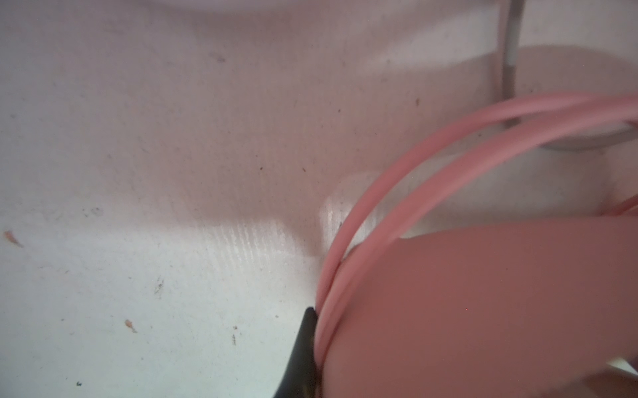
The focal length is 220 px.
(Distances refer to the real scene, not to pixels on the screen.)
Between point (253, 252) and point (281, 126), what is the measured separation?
0.195 ft

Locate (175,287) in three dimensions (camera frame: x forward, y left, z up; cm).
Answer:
(11.4, 7.4, -4.4)

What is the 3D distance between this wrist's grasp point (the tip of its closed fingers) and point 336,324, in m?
0.022

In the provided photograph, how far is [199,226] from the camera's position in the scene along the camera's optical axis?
100 millimetres

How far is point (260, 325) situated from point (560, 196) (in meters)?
0.172

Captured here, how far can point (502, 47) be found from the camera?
0.256 feet

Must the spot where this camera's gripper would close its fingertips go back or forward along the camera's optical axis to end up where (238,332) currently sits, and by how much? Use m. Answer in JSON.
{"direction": "forward", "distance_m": 0.041}

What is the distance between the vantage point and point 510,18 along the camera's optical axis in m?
0.074

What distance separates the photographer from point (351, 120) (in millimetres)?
85

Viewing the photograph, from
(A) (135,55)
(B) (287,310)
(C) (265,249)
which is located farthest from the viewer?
(B) (287,310)

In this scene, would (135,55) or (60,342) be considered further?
(60,342)

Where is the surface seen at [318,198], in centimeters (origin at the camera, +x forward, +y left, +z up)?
(9.9, 0.1, -0.1)

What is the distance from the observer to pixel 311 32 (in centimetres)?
7.2

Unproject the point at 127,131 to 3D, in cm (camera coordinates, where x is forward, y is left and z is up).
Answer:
(8.0, 6.9, 2.2)

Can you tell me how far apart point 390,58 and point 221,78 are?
5.8 cm

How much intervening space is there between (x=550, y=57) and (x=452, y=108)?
37mm

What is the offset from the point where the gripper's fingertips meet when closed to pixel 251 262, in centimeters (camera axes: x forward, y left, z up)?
(1.8, 3.4, 2.0)

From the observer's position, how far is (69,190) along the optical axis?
8.8cm

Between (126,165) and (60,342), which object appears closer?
(126,165)

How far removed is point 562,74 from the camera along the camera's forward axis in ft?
0.276

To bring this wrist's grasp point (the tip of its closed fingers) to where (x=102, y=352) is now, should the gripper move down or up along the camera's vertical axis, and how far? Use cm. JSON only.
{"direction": "down", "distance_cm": 3.6}

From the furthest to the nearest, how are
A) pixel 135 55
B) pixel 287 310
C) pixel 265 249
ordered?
pixel 287 310
pixel 265 249
pixel 135 55

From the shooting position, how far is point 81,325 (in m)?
0.121

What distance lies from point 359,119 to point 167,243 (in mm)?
99

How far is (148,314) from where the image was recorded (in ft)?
0.399

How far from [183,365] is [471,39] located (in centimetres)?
21.9
